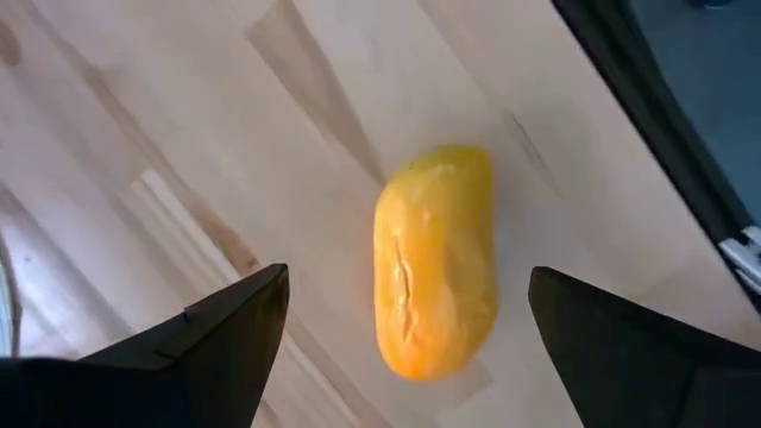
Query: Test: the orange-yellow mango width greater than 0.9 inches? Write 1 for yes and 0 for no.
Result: 1
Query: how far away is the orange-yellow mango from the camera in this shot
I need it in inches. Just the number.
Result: 6.5
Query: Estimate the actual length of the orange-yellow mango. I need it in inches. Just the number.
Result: 4.2
